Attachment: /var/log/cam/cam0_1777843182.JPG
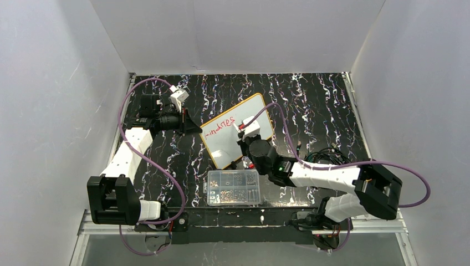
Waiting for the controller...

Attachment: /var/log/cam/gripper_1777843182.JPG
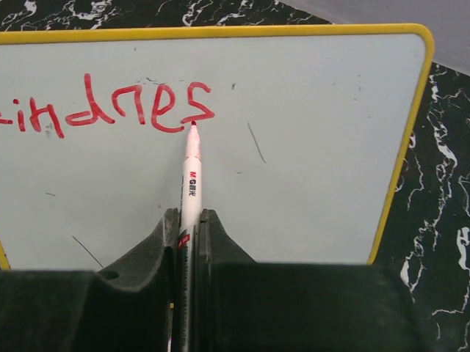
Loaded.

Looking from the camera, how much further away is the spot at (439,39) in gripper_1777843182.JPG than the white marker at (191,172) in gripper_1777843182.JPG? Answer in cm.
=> 34.7 cm
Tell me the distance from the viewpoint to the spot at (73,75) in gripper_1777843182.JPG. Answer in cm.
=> 16.3 cm
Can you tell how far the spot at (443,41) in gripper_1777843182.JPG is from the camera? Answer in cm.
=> 50.2 cm
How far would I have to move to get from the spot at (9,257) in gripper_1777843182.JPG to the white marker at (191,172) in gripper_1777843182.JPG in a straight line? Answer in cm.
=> 14.9 cm
